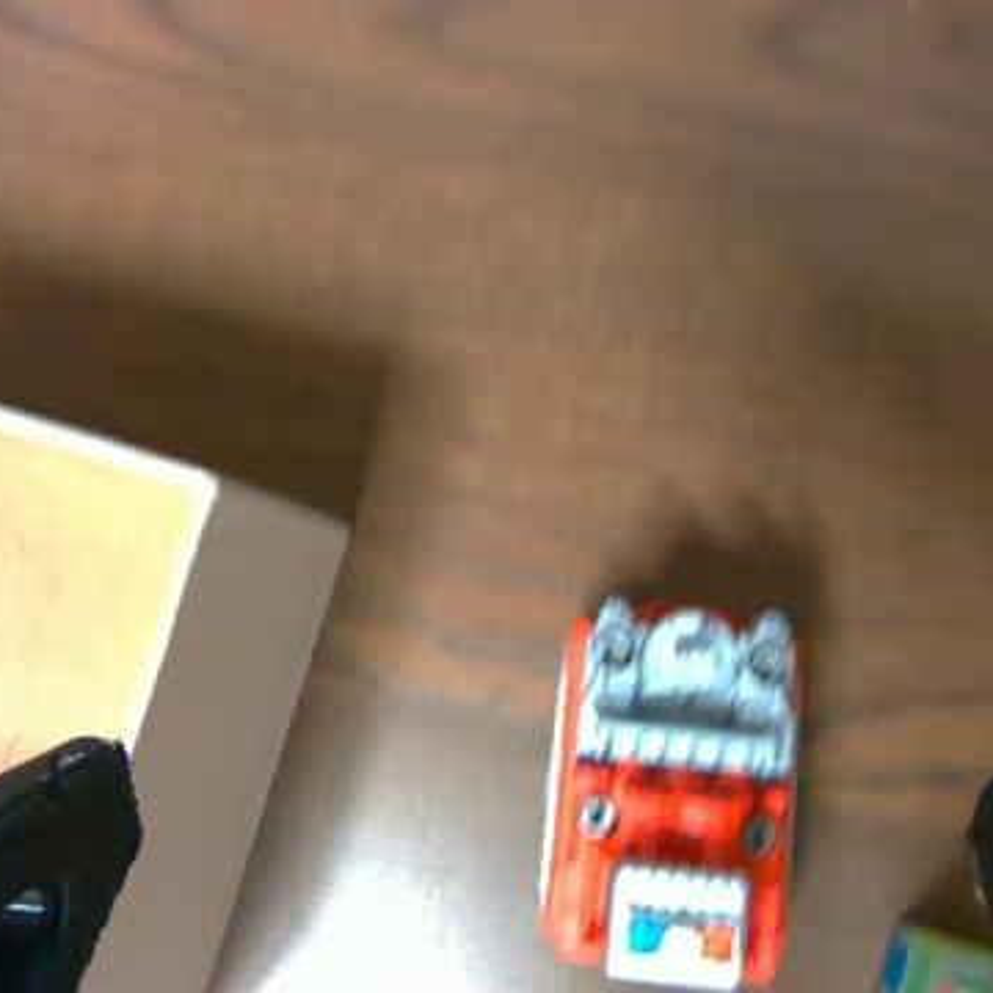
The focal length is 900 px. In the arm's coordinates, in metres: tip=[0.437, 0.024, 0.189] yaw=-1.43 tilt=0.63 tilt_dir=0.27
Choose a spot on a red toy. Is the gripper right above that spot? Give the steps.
Red toy: pixel (668, 831)
Spot straight below the gripper: (595, 734)
Error right in the picture ≈ 0.018 m
Error up in the picture ≈ -0.022 m
Picture right, in the arm's axes = (cos(yaw), sin(yaw)) = (cos(-1.43), sin(-1.43)) = (0.140, -0.990)
Picture up, in the arm's axes = (-sin(yaw), cos(yaw)) = (0.990, 0.140)
Move = error right · picture right + error up · picture up = 0.018 · (0.140, -0.990) + (-0.022) · (0.990, 0.140) = (-0.019, -0.021) m
Target = tip + move = (0.437, 0.024) + (-0.019, -0.021) = (0.418, 0.003) m
Length of the move = √((-0.019)² + (-0.021)²) = 0.028 m
Lined up (within 0.02 m)? 0.028 ≥ 0.02, so no
